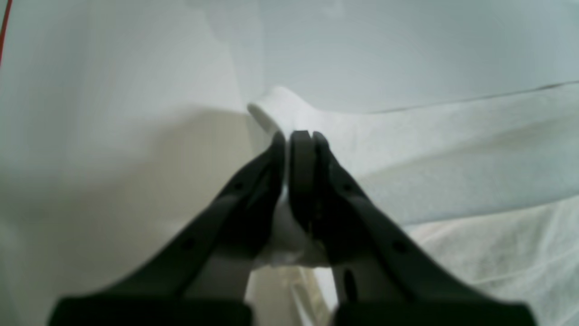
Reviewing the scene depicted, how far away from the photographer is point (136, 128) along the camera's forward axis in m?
0.200

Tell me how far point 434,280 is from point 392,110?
0.462 feet

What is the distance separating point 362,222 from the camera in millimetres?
70

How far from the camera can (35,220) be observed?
8.05 inches

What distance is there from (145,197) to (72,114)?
0.102 metres

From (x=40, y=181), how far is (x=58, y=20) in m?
0.148

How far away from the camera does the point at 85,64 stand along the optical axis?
0.695 feet

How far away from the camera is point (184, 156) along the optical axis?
193 millimetres

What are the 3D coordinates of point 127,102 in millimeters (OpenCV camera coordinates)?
(-138, -52, 203)

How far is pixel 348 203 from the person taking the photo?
78mm

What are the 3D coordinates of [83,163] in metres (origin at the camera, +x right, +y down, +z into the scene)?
(-0.177, -0.001, 0.204)

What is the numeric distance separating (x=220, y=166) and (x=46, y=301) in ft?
0.602

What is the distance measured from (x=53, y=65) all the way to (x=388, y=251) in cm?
30.7

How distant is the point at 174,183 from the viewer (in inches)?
7.59

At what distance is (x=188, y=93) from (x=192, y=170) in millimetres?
62

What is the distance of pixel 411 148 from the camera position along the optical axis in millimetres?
162

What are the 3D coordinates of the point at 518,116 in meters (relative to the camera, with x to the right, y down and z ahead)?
(0.151, -0.033, 0.164)

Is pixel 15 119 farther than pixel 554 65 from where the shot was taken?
Yes

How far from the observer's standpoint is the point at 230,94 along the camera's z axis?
19.1 cm
